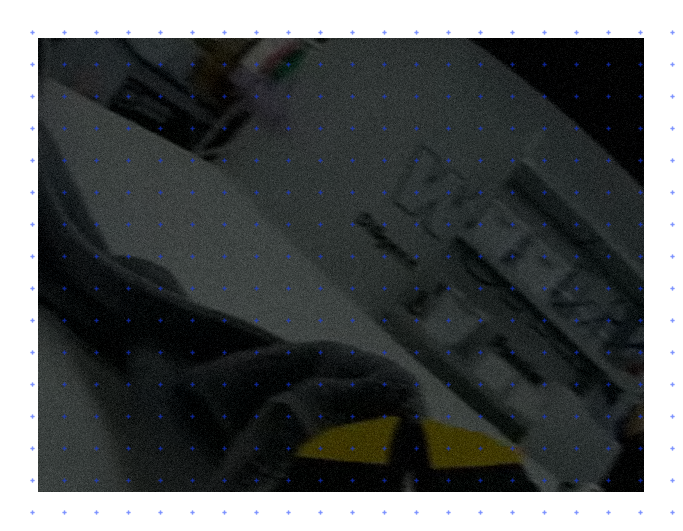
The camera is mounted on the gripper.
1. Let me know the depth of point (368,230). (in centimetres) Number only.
282
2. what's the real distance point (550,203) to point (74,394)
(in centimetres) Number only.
256
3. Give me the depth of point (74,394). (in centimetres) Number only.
21
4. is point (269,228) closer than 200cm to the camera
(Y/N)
Y
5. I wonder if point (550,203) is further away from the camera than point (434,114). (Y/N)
N
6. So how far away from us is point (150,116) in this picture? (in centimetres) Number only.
224
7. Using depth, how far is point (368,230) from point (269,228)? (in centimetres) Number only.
176
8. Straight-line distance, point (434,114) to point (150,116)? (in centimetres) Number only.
198
